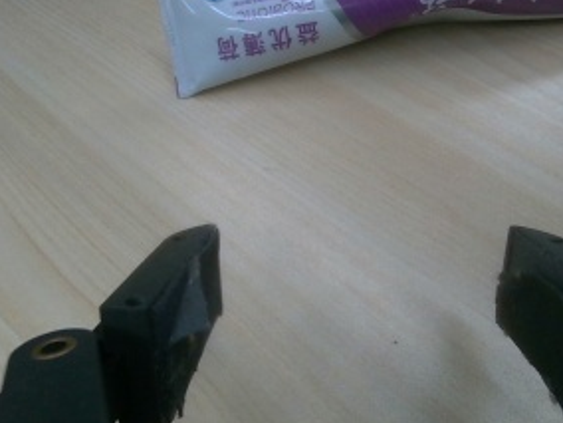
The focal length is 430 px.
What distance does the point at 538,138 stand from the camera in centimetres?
15.1

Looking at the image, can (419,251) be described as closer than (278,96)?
Yes

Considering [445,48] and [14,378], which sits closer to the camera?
[14,378]

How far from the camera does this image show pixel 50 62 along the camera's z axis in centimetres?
19.8

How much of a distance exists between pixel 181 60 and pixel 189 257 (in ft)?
0.379

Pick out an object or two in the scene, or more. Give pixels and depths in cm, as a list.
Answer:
- cup-side toothpaste tube (377,18): 16.4 cm

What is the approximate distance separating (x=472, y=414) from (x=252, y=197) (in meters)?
0.095

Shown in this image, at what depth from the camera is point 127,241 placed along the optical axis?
148 mm

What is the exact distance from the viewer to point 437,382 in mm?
114

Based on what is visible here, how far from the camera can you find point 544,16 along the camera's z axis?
17.2 cm

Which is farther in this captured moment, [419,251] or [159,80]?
[159,80]

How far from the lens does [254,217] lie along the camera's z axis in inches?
5.81

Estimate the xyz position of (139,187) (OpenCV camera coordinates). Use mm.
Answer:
(-50, -8, 159)

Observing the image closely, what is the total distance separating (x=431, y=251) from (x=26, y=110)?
16.8cm

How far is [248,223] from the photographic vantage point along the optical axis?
0.481 feet

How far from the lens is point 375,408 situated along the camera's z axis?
0.371 feet

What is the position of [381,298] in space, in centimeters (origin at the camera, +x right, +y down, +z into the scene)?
(3.0, 2.7, 12.8)

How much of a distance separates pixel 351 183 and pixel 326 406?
0.073 m
